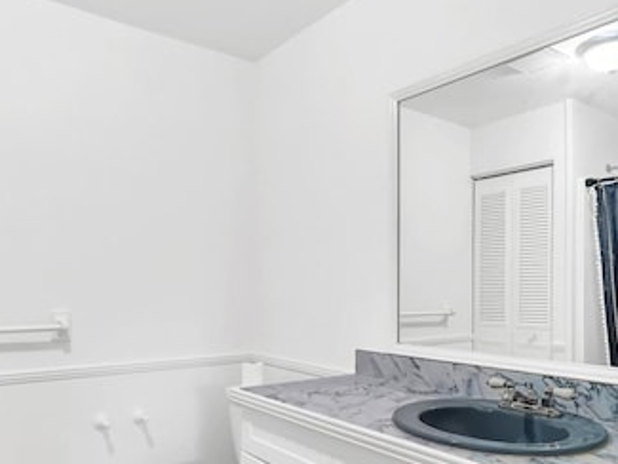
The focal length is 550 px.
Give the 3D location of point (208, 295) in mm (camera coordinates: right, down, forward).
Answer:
(-486, 312, 2603)

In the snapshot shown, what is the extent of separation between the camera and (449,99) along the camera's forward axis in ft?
6.38

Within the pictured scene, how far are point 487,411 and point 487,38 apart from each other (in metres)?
1.13

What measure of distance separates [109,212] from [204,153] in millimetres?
557

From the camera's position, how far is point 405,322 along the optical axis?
2.01 m

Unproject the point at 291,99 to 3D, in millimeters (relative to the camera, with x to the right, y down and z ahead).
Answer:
(-85, -591, 2611)

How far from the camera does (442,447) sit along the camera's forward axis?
1188mm

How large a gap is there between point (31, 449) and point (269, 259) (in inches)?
51.6

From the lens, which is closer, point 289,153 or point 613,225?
point 613,225

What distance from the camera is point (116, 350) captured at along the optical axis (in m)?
2.30

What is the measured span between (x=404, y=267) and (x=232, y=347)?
1.05 m

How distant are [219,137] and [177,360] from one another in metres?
1.08

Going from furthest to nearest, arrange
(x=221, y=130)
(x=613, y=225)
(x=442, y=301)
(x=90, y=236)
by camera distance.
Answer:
1. (x=221, y=130)
2. (x=90, y=236)
3. (x=442, y=301)
4. (x=613, y=225)

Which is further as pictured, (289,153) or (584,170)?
(289,153)

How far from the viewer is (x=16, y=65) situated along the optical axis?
2185 millimetres

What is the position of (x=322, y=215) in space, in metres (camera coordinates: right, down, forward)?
(0.05, -0.06, 2.39)

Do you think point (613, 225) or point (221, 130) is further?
point (221, 130)

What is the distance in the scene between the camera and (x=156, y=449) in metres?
2.36

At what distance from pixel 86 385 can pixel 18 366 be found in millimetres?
277

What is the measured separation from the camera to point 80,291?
2.23 meters

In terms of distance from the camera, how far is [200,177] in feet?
8.65

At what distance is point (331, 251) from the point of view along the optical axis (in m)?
2.33

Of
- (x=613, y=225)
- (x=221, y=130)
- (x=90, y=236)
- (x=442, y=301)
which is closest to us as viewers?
(x=613, y=225)
